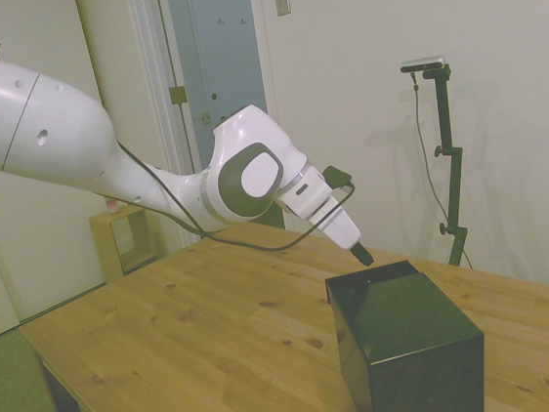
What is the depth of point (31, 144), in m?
0.365
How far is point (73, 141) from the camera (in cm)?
38.4
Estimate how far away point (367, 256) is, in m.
0.657
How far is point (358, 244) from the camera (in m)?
0.641
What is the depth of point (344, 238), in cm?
55.7
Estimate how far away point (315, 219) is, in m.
0.553
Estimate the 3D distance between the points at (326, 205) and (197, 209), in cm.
18.4
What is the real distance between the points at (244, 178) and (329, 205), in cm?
13.3
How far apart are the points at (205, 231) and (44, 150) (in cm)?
26.1
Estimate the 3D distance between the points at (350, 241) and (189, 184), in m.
0.255
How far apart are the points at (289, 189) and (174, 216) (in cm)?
17.7
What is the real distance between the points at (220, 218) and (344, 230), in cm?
17.7
